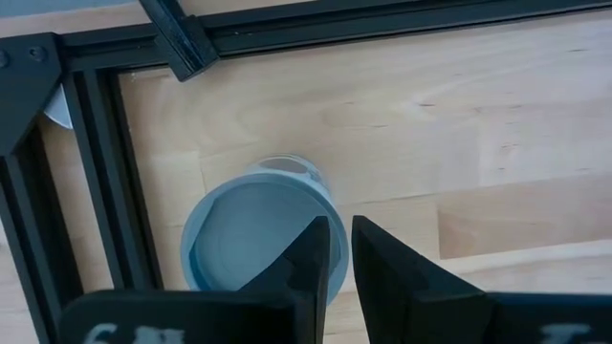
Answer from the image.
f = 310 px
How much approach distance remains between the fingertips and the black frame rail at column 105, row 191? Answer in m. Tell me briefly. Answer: 0.067 m along the approach axis.
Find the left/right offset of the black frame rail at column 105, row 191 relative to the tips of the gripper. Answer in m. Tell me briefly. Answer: Best guess: 0.128 m to the left.
